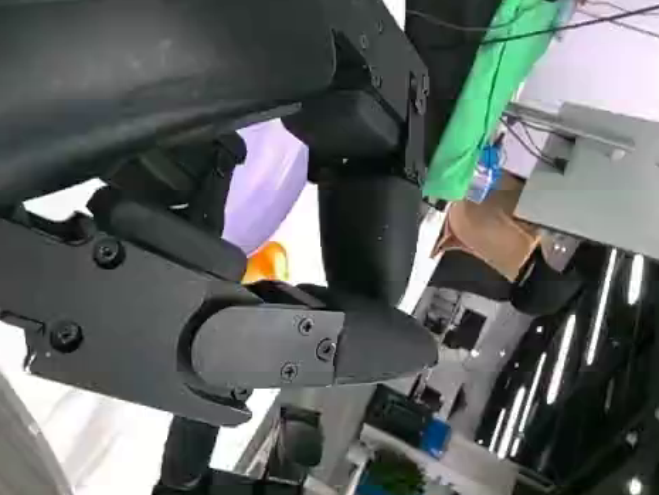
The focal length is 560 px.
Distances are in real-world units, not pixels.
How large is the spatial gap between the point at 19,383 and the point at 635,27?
2.14 m

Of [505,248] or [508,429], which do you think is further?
[508,429]

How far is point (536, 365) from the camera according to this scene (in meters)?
5.62

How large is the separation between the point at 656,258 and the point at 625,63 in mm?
1067

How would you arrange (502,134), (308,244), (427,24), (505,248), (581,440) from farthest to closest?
1. (581,440)
2. (502,134)
3. (505,248)
4. (427,24)
5. (308,244)

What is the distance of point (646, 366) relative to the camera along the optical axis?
4323 mm

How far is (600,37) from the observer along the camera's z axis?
193.3cm

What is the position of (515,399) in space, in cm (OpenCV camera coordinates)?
(190.8, 156.5, 570.6)

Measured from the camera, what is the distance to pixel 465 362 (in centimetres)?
588.8

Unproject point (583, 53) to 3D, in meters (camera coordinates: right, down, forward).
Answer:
(0.927, -0.713, 1.992)

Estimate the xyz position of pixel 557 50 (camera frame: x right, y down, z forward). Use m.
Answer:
(0.846, -0.735, 2.027)

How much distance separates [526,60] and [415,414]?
4.81 m

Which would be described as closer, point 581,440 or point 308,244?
point 308,244

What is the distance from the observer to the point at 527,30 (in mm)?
979

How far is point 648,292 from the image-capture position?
15.036 feet

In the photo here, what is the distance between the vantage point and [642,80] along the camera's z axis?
1.96 m

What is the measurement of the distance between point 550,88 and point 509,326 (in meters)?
3.98

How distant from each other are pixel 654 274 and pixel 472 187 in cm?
399.3

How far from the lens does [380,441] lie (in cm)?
561.2

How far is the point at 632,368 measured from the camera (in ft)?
14.37

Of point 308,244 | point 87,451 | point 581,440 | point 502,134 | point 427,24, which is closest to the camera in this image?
point 87,451

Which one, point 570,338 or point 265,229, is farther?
point 570,338

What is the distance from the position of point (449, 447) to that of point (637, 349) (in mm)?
2073
